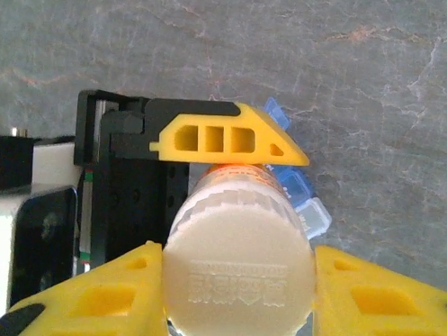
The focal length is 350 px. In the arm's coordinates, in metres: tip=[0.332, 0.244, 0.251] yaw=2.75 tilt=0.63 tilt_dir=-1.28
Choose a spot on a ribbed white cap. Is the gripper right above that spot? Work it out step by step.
Ribbed white cap: at (238, 276)
Where the gripper would land: (245, 265)
Offset right in the image ~ 0.001 m
Offset up in the image ~ 0.000 m
Image right, in the arm's axes = (cos(yaw), sin(yaw)) = (cos(2.75), sin(2.75)) = (-0.924, 0.382)
Image up, in the arm's axes = (-sin(yaw), cos(yaw)) = (-0.382, -0.924)
Move = offset right * image right + offset up * image up = 0.001 * (-0.924, 0.382) + 0.000 * (-0.382, -0.924) = (-0.001, 0.000) m
Goal = tip + move = (0.332, 0.244) + (-0.001, 0.000) = (0.331, 0.244) m
Length of the move = sqrt((-0.001)**2 + 0.000**2) = 0.001 m
Lined up (within 0.02 m)? 0.001 < 0.02, so yes
